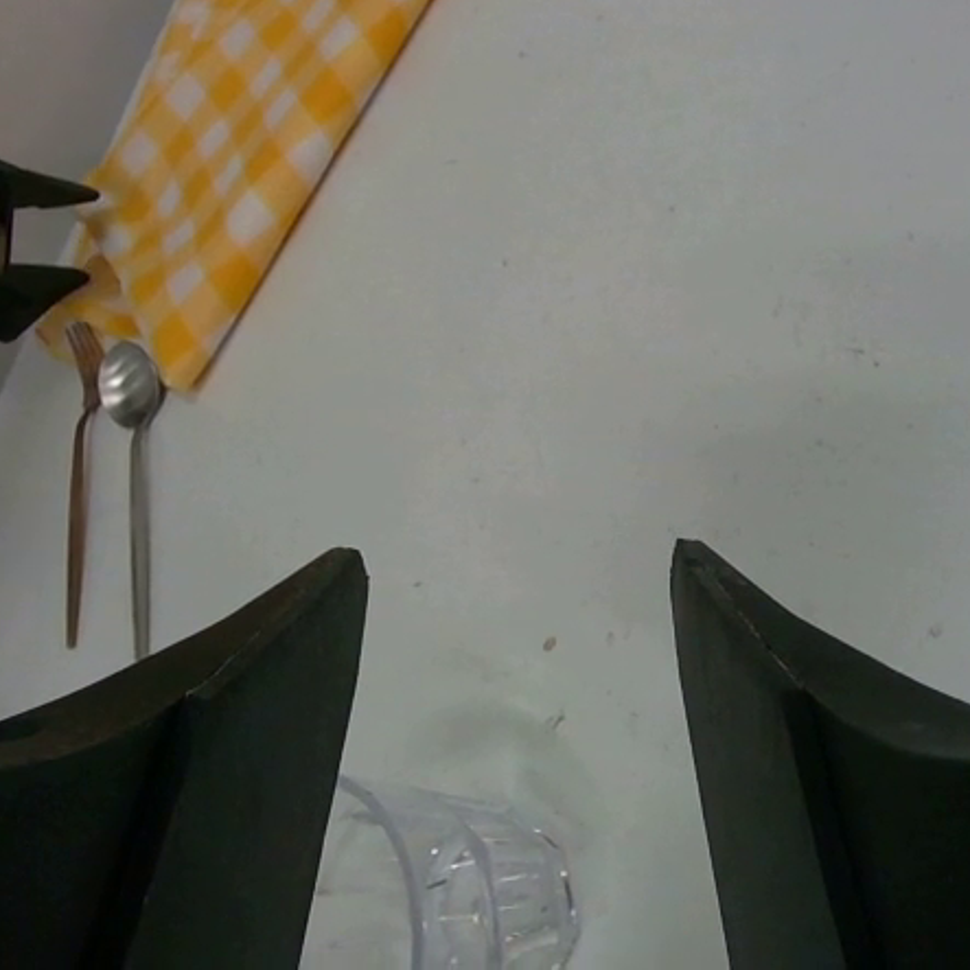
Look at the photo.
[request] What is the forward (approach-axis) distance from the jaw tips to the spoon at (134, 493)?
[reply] 213 millimetres.
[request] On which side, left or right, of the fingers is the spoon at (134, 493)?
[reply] Left.
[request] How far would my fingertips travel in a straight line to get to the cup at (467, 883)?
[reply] 148 millimetres.
